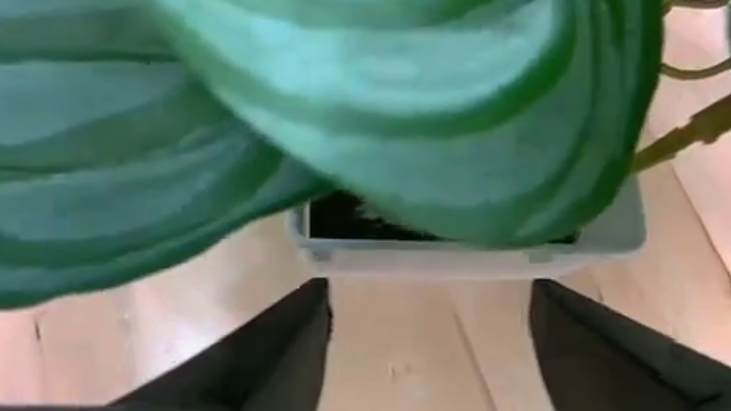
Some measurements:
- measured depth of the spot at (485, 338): 16 cm
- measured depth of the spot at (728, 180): 18 cm
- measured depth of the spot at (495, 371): 15 cm
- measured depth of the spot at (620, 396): 7 cm
